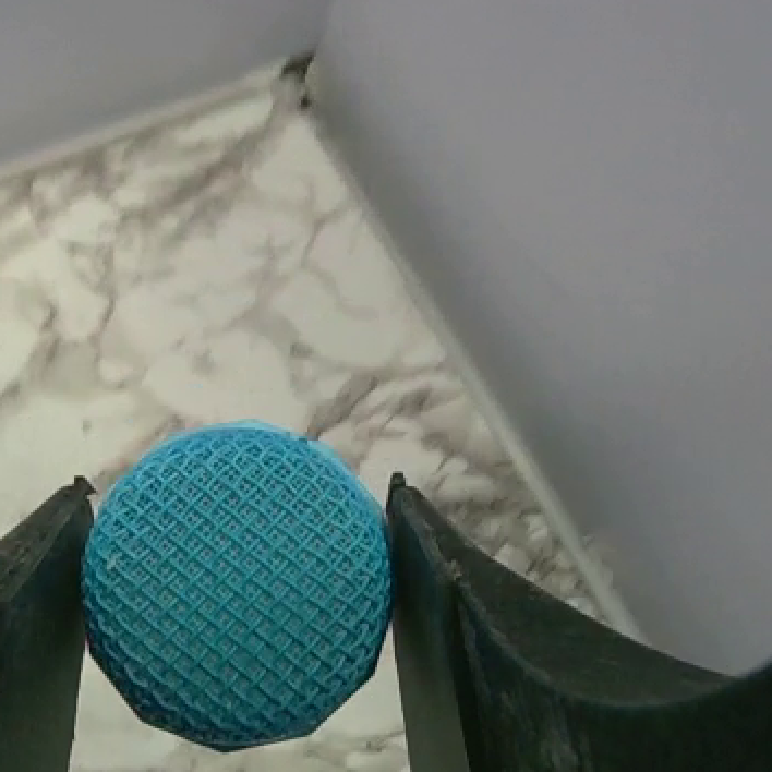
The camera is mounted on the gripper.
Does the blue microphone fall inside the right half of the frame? No.
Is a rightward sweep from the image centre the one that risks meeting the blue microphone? No.
